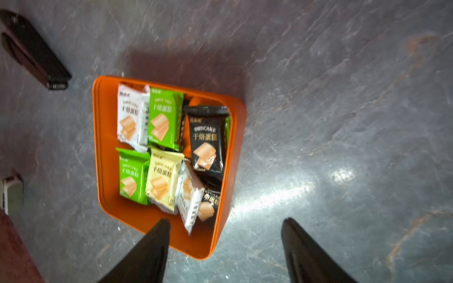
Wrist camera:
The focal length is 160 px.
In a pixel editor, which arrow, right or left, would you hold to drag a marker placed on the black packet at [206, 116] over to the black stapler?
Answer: Left
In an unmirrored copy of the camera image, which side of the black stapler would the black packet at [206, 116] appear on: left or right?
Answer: Right
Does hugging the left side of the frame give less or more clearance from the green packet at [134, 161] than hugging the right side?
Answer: Less
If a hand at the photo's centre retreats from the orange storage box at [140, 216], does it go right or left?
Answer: Right
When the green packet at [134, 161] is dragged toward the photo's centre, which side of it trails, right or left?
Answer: Left
